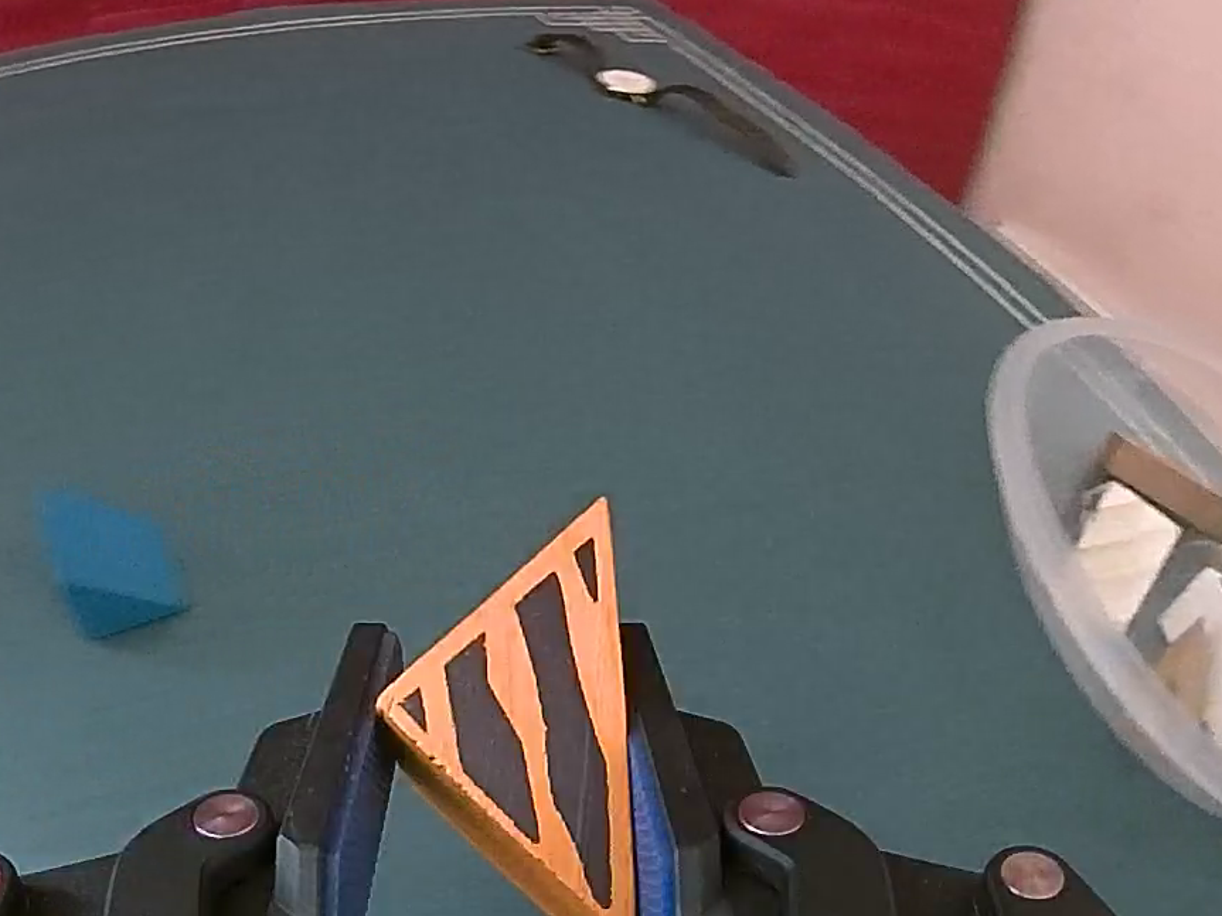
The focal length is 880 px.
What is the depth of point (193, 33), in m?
0.473
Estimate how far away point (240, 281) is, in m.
0.298
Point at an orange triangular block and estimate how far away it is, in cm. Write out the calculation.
Position in the image: (506, 721)
Opposite edges: (401, 745), (627, 726)
Size in the image = sqrt((627 - 401)**2 + (745 - 726)**2) = 227 px
Physical size ~ 2.6 cm
Depth = focal length * physical size / size in the image = 880 * 2.6 / 227 = 10.1 cm
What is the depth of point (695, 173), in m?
0.397
